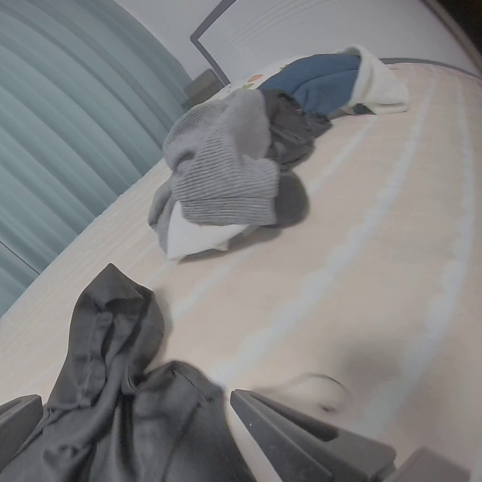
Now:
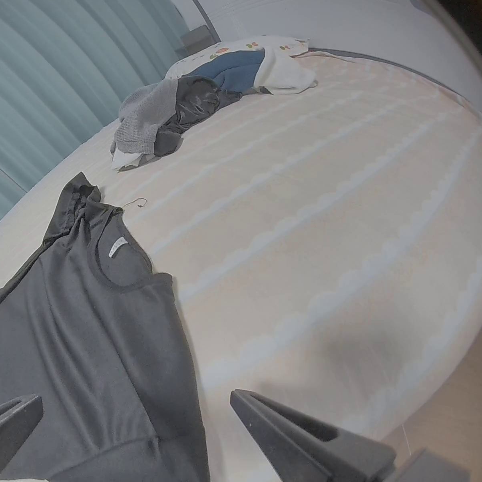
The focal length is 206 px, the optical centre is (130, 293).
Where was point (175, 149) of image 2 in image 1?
[303, 212]
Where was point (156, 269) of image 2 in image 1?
out of view
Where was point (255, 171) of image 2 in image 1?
out of view
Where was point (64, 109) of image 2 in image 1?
[74, 180]
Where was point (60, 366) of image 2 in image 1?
out of view
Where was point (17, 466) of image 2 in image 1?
out of view
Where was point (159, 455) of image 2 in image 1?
out of view
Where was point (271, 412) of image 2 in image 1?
on the gripper
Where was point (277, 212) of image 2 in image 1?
out of view
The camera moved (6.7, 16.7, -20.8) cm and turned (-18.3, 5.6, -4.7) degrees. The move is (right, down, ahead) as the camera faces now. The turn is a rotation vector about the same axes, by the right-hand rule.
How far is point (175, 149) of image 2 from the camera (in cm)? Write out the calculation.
Same point in image 1: (303, 212)
Lens distortion: too large to triangulate
Depth by eye ≈ 34.2 cm
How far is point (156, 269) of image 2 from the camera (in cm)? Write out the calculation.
Same point in image 1: out of view, so can't triangulate
Depth by eye ≈ 21.6 cm
